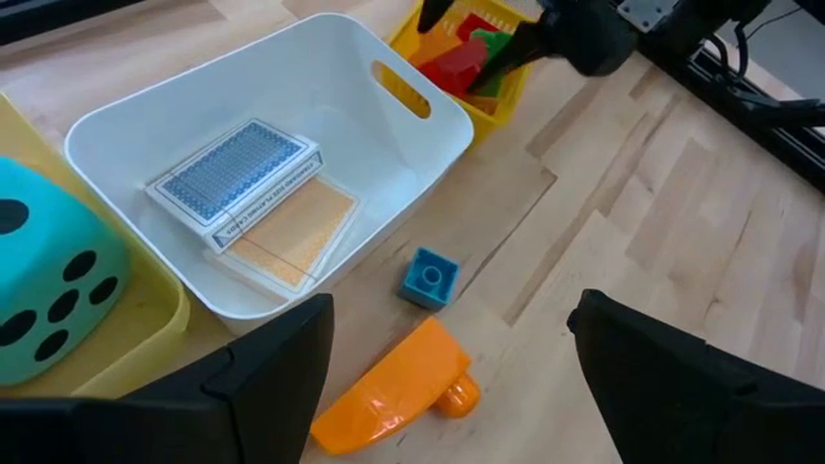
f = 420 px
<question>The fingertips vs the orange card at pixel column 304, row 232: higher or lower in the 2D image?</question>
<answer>Lower</answer>
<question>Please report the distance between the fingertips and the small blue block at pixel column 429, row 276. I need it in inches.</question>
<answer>7.0 in</answer>
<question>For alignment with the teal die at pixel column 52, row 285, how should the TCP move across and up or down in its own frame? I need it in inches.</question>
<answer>Left: 6.7 in, then down: 1.1 in</answer>
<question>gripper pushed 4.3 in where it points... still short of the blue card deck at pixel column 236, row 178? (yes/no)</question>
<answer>Yes</answer>
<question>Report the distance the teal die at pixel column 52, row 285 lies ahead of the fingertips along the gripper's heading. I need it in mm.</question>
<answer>65 mm</answer>
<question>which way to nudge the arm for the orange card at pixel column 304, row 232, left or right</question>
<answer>Left</answer>
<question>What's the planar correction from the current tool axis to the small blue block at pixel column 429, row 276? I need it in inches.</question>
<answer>Left: 0.1 in, then down: 2.7 in</answer>
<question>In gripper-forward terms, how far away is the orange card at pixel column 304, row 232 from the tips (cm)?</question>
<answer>15.7 cm</answer>
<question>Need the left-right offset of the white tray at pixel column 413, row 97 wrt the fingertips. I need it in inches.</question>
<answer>Left: 0.5 in</answer>
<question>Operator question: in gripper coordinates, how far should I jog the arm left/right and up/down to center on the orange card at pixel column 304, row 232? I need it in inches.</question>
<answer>Left: 3.3 in, then down: 1.4 in</answer>
